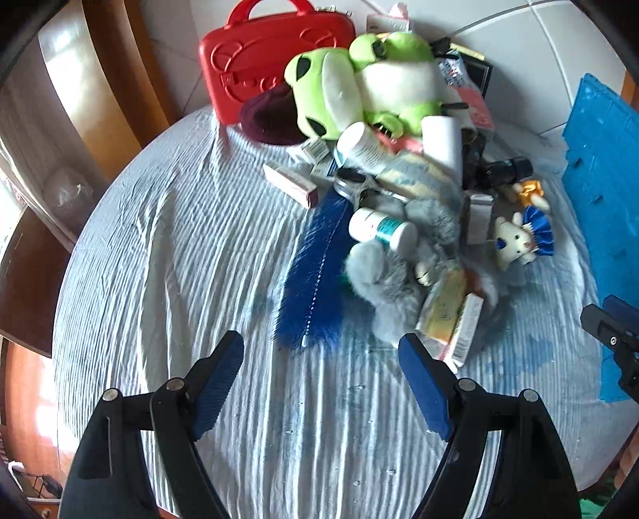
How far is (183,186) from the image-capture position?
0.36 metres

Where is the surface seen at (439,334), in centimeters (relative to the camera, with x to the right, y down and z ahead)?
(11.2, 5.9, 20.3)

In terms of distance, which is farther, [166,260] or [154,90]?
[154,90]

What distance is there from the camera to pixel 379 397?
0.20 metres

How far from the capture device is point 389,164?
252mm

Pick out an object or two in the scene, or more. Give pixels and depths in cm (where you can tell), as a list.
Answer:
- blue crate (603, 180)
- red plastic case (256, 60)
- white pill bottle (382, 230): 20.1 cm
- green frog plush (360, 84): 22.9 cm
- blue fuzzy brush (320, 272): 24.4 cm
- blue dress (540, 231)

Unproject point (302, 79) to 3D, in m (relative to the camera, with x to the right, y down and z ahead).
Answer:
(-0.018, -0.222, 0.223)

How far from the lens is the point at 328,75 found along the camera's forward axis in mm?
212

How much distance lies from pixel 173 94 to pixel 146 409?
0.84 meters

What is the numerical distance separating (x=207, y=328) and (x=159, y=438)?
21.0cm

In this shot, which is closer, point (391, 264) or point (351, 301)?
point (391, 264)

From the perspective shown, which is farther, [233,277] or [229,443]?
[233,277]

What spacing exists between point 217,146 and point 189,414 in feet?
1.56

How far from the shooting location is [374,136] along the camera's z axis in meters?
0.25

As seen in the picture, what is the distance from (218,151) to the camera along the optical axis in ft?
1.30

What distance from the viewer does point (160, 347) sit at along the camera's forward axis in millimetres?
230

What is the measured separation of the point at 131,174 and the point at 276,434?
597 mm

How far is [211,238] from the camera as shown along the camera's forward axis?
30.1cm
